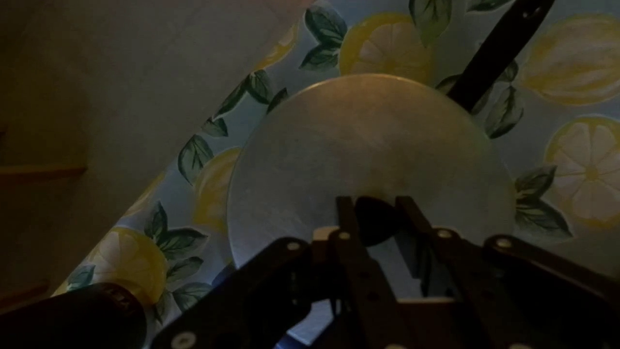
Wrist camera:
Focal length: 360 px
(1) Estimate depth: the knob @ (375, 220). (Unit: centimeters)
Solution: 17.2 cm
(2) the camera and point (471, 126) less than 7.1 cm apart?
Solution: no
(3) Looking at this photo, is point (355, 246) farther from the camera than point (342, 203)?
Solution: no
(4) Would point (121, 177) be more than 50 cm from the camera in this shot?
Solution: yes
